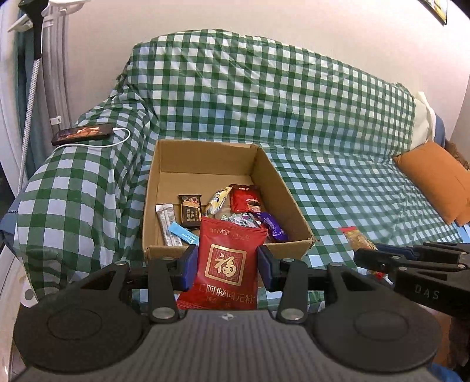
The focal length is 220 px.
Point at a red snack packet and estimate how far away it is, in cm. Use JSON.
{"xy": [243, 197], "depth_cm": 55.5}
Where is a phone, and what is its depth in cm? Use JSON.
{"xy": [97, 132], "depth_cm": 44.0}
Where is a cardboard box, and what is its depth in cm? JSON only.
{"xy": [186, 167], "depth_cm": 60.1}
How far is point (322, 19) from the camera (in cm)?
70.2
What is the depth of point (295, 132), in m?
0.858
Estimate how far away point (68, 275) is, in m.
0.255
